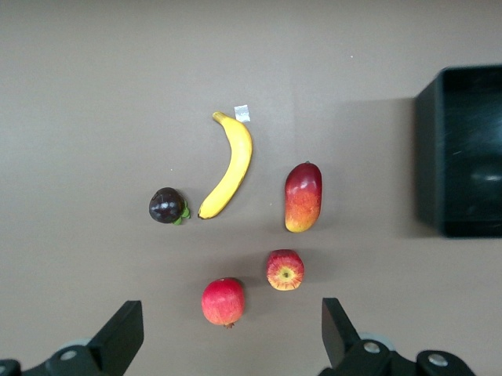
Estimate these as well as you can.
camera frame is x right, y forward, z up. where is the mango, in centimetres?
(8.1, 49.8, -0.9)
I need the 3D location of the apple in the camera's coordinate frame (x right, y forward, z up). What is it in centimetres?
(5.3, 50.8, -13.3)
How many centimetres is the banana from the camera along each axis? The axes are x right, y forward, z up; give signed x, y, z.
(-4.2, 52.9, 3.9)
